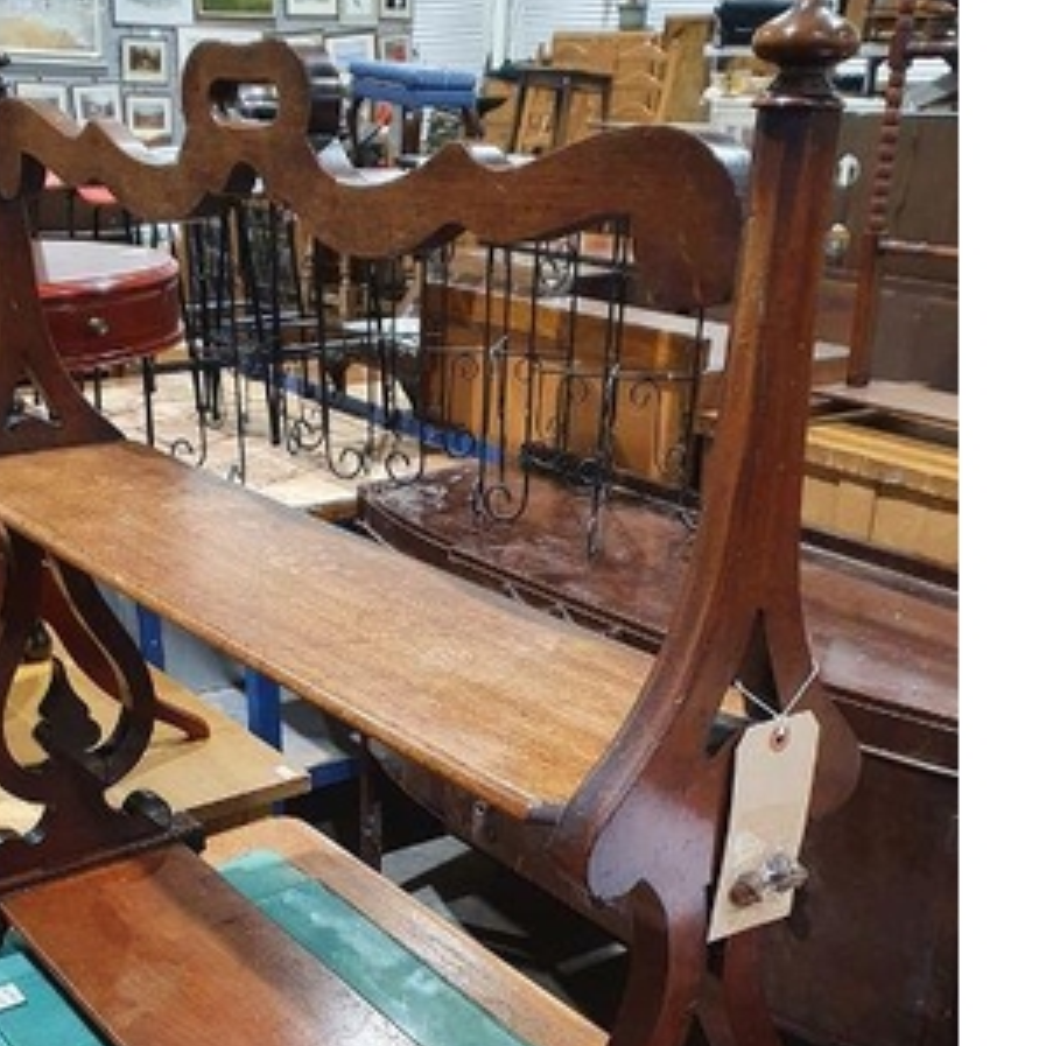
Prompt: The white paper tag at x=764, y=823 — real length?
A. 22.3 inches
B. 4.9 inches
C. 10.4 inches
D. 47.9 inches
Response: B

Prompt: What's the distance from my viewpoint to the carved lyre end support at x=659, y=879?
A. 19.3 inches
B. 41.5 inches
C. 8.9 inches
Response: B

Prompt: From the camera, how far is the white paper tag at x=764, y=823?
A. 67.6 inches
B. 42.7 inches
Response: B

